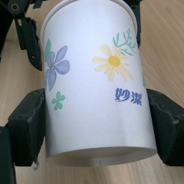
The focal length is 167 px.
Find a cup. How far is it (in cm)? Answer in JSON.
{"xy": [94, 77], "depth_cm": 7.5}
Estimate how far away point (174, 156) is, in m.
0.072
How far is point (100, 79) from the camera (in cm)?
7.4
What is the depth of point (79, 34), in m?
0.083
